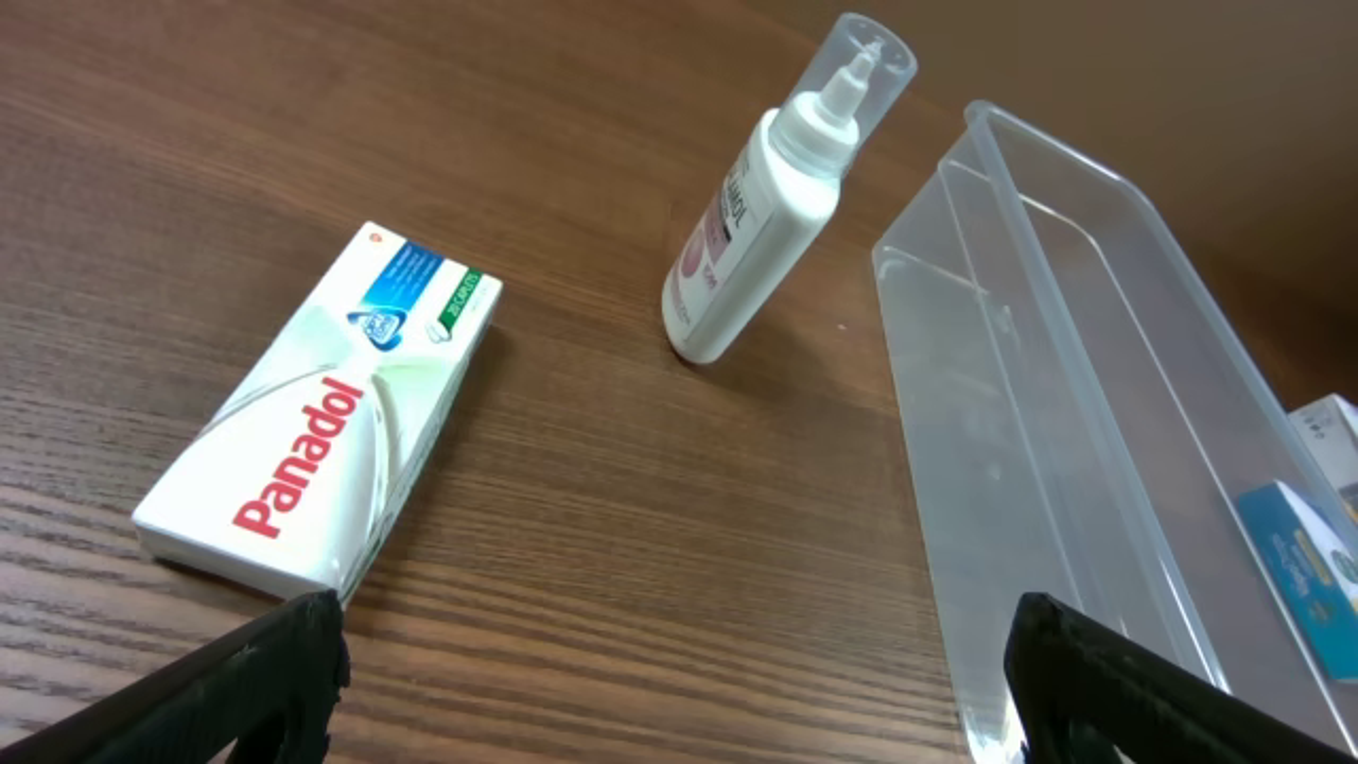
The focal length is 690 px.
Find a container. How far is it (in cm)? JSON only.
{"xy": [1095, 421], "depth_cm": 23.2}
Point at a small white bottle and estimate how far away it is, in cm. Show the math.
Pixel: (771, 211)
Opposite edges: (736, 163), (829, 219)
Apparent size = √((829 - 736)² + (219 - 163)²) = 109 px
Real size ≈ 3.9 cm
Distance = focal length × real size / apparent size = 690 × 3.9 / 109 = 24.7 cm
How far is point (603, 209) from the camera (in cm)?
33.5
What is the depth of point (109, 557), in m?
0.174
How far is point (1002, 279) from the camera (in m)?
0.295
